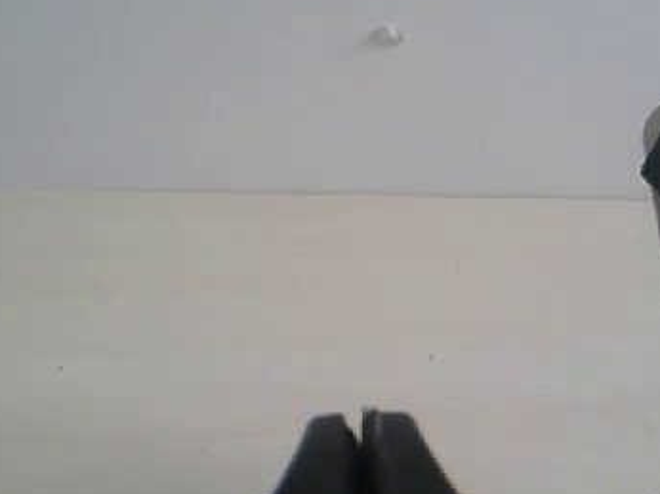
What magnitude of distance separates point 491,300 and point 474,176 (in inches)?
6.31

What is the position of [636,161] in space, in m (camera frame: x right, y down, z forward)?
(0.242, -0.068, 0.737)

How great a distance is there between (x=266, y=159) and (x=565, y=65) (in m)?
0.230

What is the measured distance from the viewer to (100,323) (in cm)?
52.9

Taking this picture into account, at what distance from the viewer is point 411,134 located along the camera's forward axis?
696mm

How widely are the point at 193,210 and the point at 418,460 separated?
0.580 m

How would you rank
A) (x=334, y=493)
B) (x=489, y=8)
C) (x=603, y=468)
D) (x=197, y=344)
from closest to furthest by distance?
1. (x=334, y=493)
2. (x=603, y=468)
3. (x=197, y=344)
4. (x=489, y=8)

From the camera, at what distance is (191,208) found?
0.673 metres

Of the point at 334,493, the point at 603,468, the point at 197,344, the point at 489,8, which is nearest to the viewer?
the point at 334,493

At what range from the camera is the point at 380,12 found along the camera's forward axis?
2.111 ft

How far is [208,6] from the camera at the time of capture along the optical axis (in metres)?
0.627

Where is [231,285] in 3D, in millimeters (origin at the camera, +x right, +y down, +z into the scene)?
(-61, 24, 580)

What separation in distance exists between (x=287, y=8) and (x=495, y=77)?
0.528 ft

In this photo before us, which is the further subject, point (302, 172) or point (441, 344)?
point (302, 172)

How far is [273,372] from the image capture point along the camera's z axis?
500 mm

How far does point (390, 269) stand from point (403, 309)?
0.052 meters

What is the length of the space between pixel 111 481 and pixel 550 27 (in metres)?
0.439

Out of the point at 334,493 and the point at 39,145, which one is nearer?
the point at 334,493

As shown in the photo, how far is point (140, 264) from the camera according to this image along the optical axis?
1.952 ft

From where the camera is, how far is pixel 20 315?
0.530 meters

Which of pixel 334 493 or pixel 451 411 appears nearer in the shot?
pixel 334 493

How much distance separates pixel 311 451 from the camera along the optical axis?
10.4cm

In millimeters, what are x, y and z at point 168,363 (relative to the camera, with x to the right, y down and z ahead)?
(-85, 62, 500)
